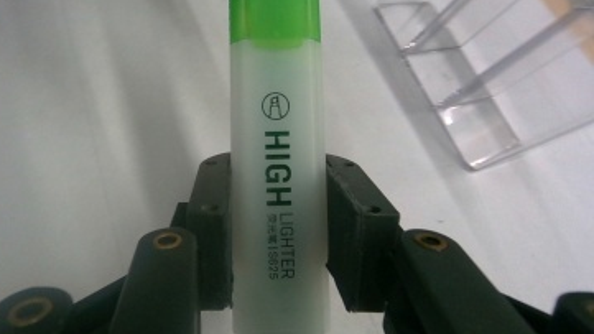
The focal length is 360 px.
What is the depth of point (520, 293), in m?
0.18
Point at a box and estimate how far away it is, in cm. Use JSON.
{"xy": [507, 74], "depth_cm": 17.9}
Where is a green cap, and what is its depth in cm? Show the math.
Pixel: (272, 4)
Endpoints: (229, 8), (318, 8)
Size in the image = 318 − 229 = 89 px
True size ≈ 2.0 cm
Distance = focal length × true size ÷ size in the image = 360 × 2.0 ÷ 89 = 8.1 cm
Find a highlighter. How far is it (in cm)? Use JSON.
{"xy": [278, 190], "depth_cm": 7.8}
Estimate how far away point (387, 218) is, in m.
0.07
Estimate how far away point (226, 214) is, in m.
0.07
